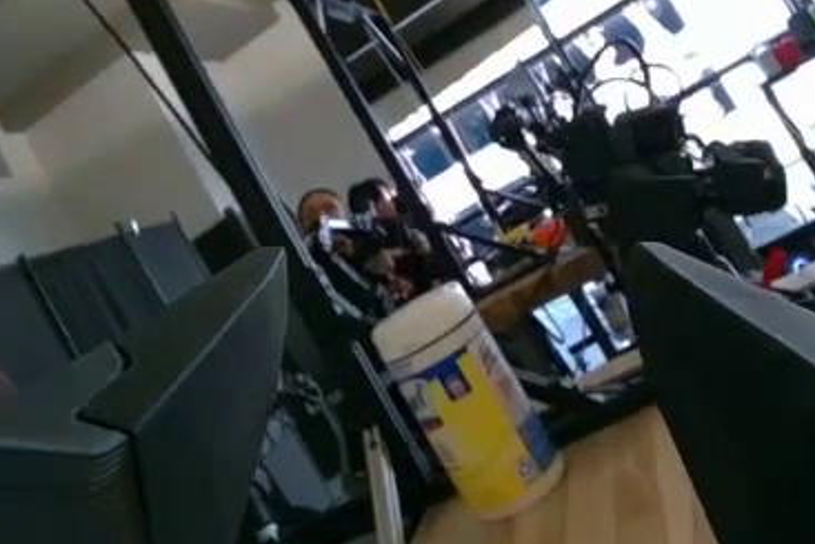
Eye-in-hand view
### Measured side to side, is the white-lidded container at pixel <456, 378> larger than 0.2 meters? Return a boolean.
false

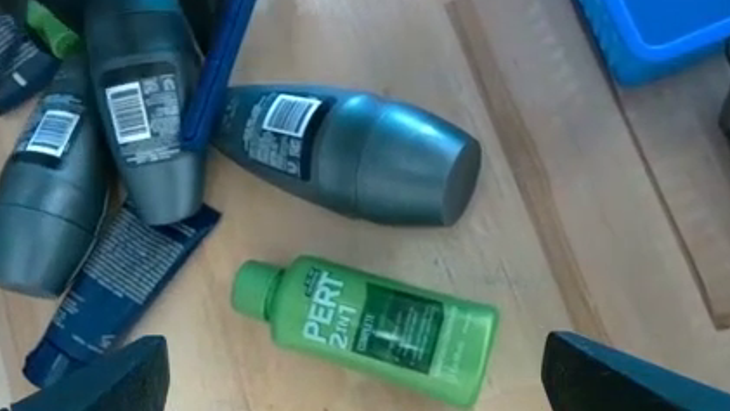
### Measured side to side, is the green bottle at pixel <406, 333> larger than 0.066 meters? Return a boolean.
false

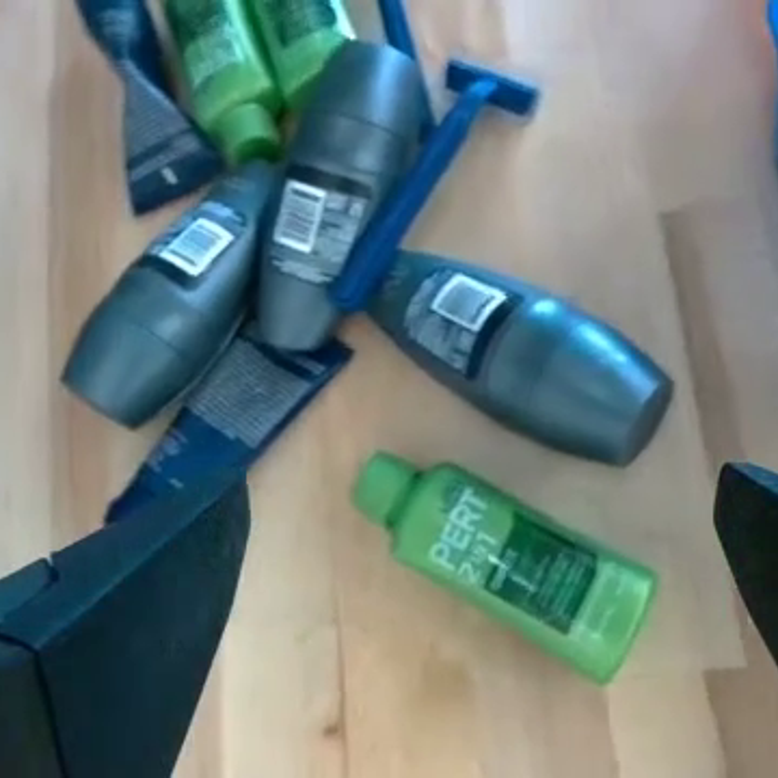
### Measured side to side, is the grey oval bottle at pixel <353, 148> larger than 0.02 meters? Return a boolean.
true

